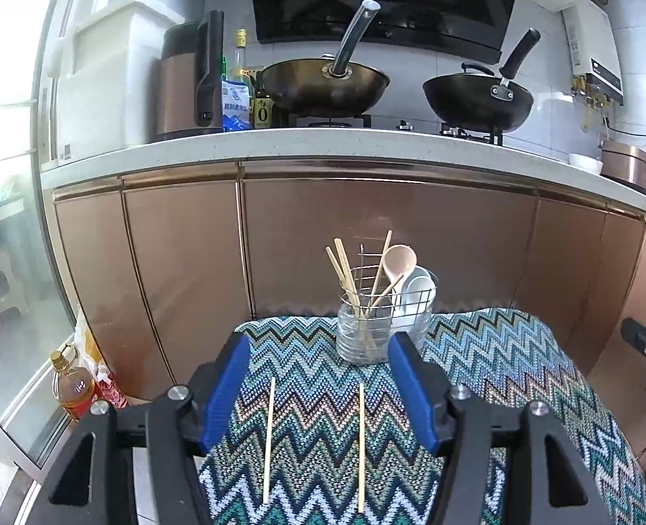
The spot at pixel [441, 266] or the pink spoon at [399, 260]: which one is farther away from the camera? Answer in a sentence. My answer is the spot at pixel [441, 266].
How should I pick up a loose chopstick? Grip it gently near the middle so it stays balanced and doesn't roll or snap.
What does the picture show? A gripper with blue pads faces two sticks on a zigzag-patterned cloth, with a utensil holder behind them and two pans on a kitchen counter above.
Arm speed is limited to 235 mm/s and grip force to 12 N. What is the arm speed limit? 235 mm/s
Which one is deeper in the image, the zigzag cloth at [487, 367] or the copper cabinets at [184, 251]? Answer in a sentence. I'd go with the copper cabinets.
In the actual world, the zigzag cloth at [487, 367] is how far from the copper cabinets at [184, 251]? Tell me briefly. 56.7 cm or so.
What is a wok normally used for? It is used for cooking food over heat, such as stir-frying.
